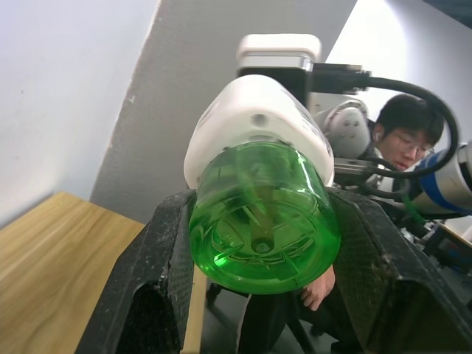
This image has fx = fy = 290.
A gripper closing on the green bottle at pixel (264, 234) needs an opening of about 3.9 centimetres.
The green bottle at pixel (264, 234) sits 8.2 centimetres from the camera.
